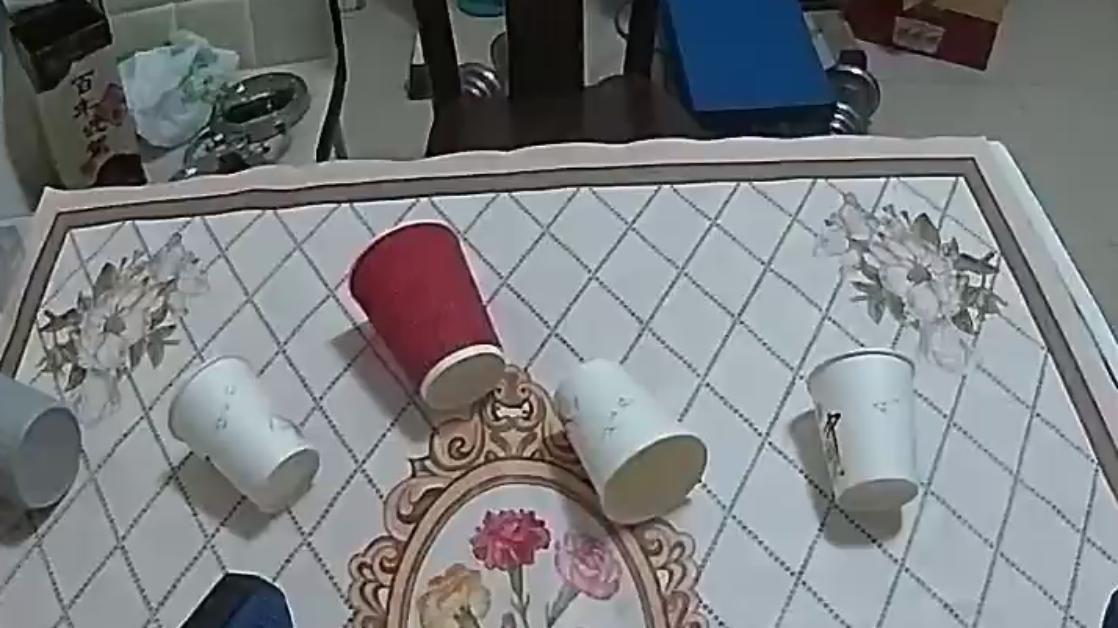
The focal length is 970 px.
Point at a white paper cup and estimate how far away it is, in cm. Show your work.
Pixel: (630, 447)
Opposite edges: (601, 361), (668, 511)
Span in the image = sqrt((668 - 601)^2 + (511 - 361)^2) = 164 px
True span ≈ 10.4 cm
Depth = focal length * true span / span in the image = 970 * 10.4 / 164 = 61.5 cm
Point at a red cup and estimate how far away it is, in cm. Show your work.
Pixel: (412, 284)
Opposite edges: (388, 232), (474, 404)
Span in the image = sqrt((474 - 388)^2 + (404 - 232)^2) = 192 px
True span ≈ 13.2 cm
Depth = focal length * true span / span in the image = 970 * 13.2 / 192 = 66.7 cm
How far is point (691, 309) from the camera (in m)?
0.732
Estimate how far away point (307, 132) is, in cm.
133.0
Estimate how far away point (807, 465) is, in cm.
64.3
